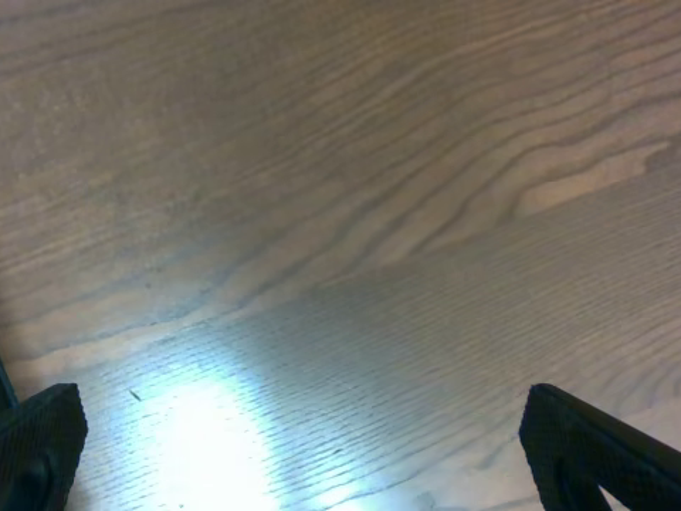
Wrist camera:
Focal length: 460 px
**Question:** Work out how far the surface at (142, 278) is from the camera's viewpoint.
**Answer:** 29.6 centimetres

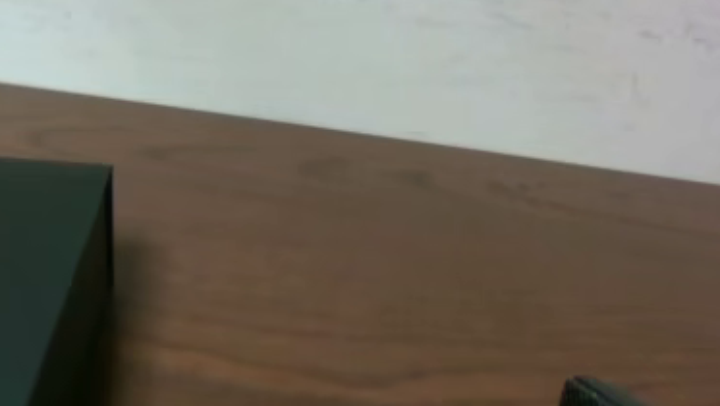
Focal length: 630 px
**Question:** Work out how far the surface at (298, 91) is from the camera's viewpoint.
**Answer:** 60.0 centimetres

